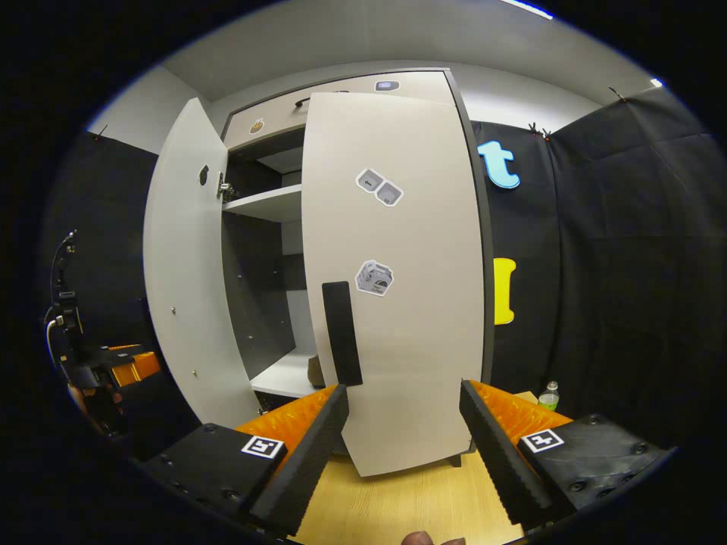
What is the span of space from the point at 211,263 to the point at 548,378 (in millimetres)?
1517

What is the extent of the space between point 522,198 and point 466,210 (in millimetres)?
835

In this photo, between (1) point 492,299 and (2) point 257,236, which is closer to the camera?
(1) point 492,299

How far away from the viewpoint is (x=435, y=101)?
1.094 ft

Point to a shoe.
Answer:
(316, 370)

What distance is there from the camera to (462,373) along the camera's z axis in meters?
0.35

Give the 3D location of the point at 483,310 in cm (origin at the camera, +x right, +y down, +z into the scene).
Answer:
(19.1, 7.0, 35.1)

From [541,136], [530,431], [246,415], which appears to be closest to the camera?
[530,431]

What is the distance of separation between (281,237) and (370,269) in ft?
1.58

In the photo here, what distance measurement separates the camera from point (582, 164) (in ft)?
2.08

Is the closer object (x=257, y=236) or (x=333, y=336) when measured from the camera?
(x=333, y=336)

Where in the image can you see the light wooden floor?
[410,503]

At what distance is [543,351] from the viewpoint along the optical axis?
3.036ft

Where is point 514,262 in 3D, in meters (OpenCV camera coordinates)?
(0.662, -0.056, 0.923)

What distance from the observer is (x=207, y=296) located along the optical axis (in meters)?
0.38

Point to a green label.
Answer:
[548,406]

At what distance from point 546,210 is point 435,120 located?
0.92 m

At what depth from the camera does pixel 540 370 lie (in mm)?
931

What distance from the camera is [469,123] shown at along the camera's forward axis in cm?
33.4

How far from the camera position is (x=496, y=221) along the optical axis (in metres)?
0.92
